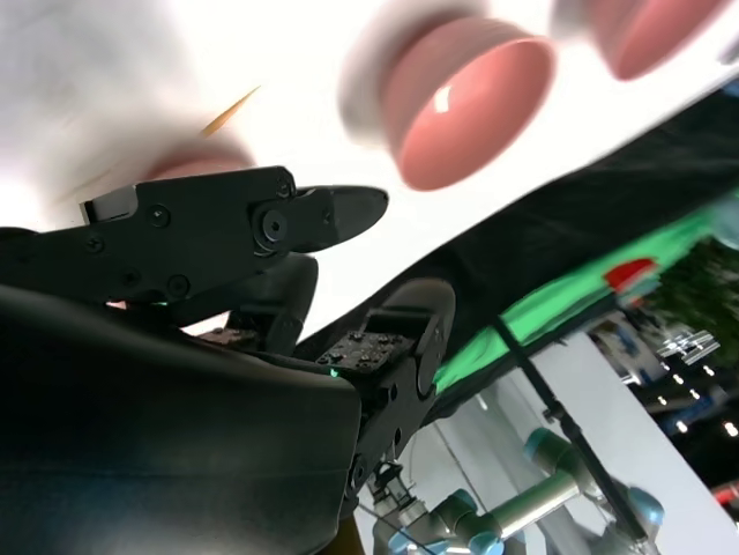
> How far is the spot at pixel (245,131) from me, looking through this camera, in meters? Answer in JSON.
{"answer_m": 0.261}
> How far from the camera would you say the spot at pixel (662,211) is, in meters? Answer in JSON.
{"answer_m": 0.811}
> Need depth of the spot at pixel (545,113) from the camera. I need it in meters. Answer in JSON.
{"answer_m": 0.454}
> camera to the spot at pixel (510,482) distance pls
I need it in meters. Answer in JSON.
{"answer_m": 1.785}
> Tell me how far into the scene the spot at pixel (215,102) sits, measured from the camera. I need it in meters. Answer in JSON.
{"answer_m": 0.235}
> Quick one: depth of the spot at pixel (529,475), in meters? Answer in JSON.
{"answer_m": 1.733}
> What's the as-the-crow-flies distance from the spot at pixel (529,475) to the spot at pixel (245,131), in meters? Answer in JSON.
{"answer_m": 1.820}
